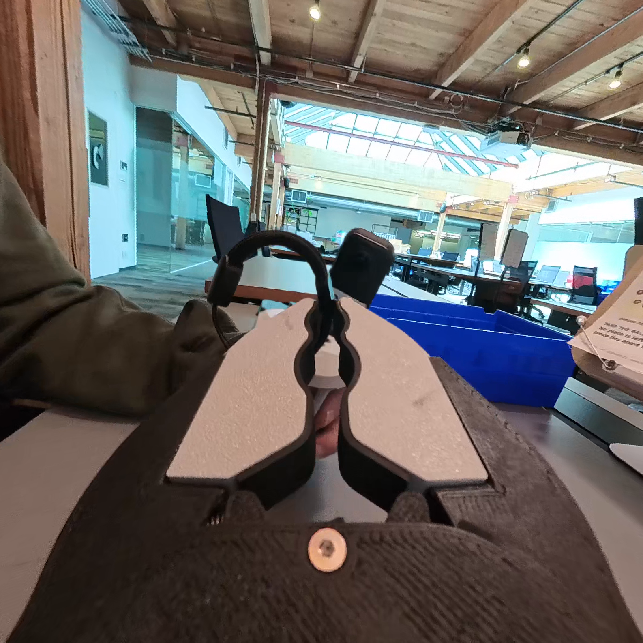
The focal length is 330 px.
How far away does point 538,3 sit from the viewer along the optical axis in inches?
126.29

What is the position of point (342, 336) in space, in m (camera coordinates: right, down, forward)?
(0.007, 0.005, 0.103)

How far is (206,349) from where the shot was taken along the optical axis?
0.320 metres

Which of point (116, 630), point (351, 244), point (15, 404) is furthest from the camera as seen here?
point (15, 404)

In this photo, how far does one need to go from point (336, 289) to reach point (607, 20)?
204.09 inches

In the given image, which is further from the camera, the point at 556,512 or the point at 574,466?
the point at 574,466

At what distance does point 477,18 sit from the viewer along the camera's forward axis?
11.584 feet

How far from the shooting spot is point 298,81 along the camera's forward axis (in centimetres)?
466.1

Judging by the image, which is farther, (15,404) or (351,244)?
(15,404)

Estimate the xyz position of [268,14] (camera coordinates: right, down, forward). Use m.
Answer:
(-0.597, -3.445, 3.681)

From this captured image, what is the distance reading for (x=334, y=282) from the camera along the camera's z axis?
0.284m

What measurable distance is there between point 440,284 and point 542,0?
9.467 feet

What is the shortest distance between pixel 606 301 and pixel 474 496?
443 mm

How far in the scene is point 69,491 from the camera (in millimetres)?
218

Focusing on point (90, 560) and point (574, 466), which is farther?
point (574, 466)

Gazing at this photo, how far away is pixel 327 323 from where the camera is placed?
13.5 centimetres

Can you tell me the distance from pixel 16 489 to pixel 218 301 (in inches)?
8.50

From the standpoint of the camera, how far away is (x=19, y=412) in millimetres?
325

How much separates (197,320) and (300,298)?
21.29 inches

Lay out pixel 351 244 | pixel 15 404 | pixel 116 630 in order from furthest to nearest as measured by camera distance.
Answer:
pixel 15 404 > pixel 351 244 > pixel 116 630

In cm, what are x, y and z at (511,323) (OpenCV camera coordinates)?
(34.2, 0.3, 58.2)

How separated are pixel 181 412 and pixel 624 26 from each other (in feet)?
17.500

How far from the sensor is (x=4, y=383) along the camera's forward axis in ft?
0.989
